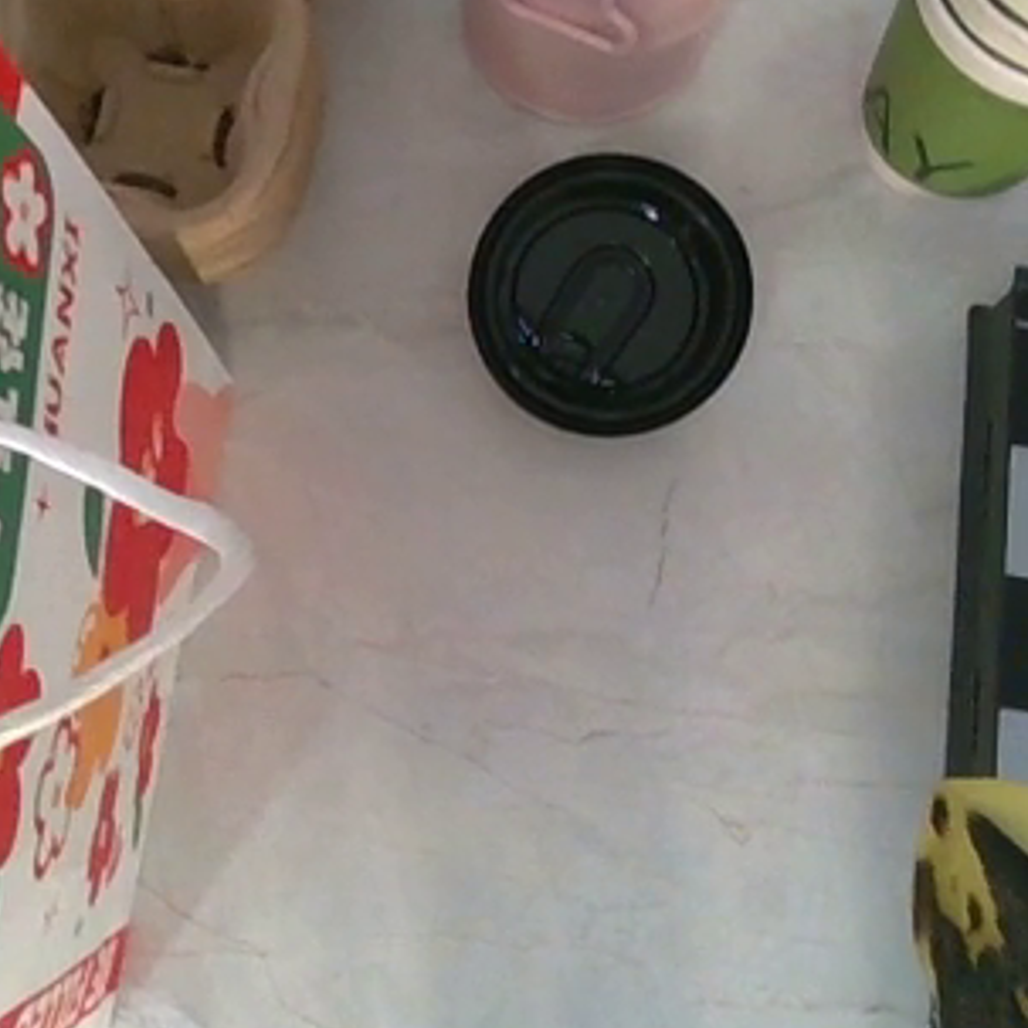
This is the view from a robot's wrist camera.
In reality, the black lid at pixel <608, 269> is 8.9cm wide.
The distance from the camera to the black lid at pixel <608, 269> is 44.0cm.
